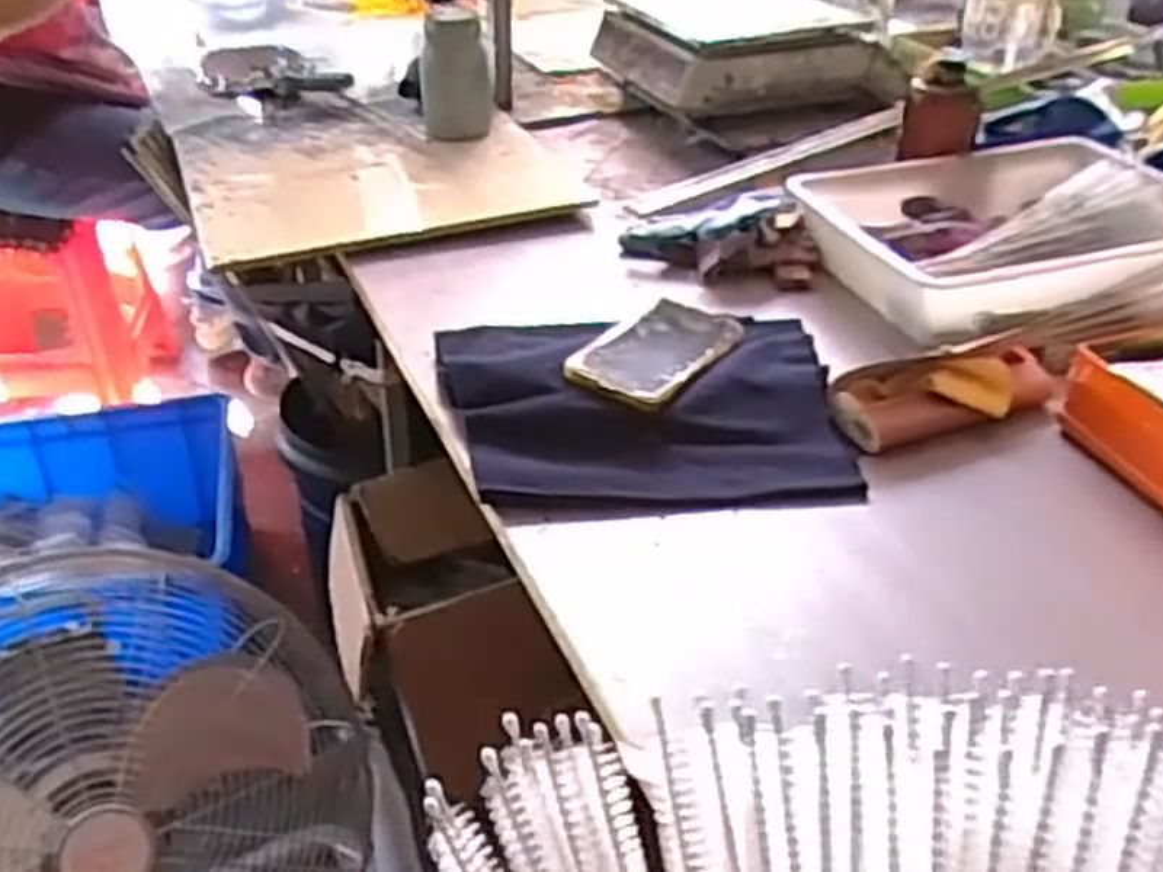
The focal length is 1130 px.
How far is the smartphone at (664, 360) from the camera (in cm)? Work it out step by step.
Edge pixels: (563, 372), (743, 326)
Actual span across the line of sight ≈ 14.0 cm
Span in the image = sqrt((743 - 563)^2 + (372 - 326)^2) = 186 px
Distance = focal length * actual span / span in the image = 1130 * 14.0 / 186 = 85.1 cm
